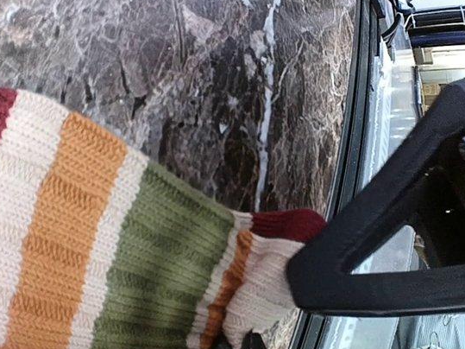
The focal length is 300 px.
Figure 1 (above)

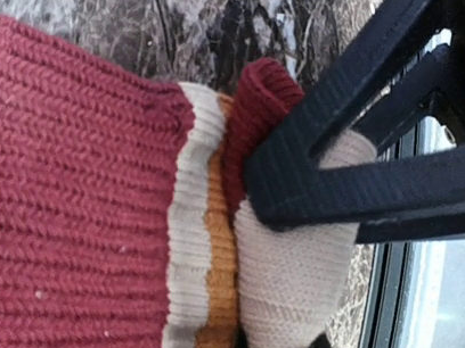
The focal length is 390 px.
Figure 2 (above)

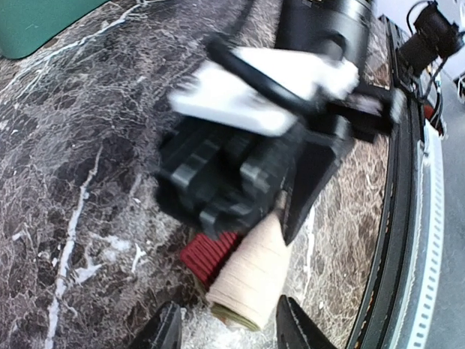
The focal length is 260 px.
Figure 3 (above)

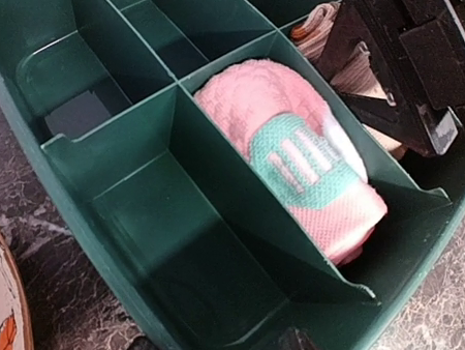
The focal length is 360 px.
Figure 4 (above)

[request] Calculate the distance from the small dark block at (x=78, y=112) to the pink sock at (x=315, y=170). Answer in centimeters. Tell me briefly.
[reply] I'd say 14.0 centimetres.
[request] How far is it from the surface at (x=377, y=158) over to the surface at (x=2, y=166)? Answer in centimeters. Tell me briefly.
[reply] Estimated: 19.9 centimetres.
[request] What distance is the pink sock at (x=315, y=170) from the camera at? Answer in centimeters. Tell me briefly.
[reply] About 14.0 centimetres from the camera.
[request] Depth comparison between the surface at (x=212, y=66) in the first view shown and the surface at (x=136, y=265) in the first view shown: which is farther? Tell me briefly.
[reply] The surface at (x=212, y=66) in the first view shown, it's more distant.
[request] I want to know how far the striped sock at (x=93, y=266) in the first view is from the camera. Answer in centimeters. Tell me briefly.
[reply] About 5.6 centimetres.
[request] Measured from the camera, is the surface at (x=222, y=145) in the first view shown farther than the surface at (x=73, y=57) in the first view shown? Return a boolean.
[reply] true
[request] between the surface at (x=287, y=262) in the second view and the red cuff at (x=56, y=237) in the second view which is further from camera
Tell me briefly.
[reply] The surface at (x=287, y=262) in the second view is deeper.
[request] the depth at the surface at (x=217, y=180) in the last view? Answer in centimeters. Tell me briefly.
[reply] 16.7 centimetres from the camera.
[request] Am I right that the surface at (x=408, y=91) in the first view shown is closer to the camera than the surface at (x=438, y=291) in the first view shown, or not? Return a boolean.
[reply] false
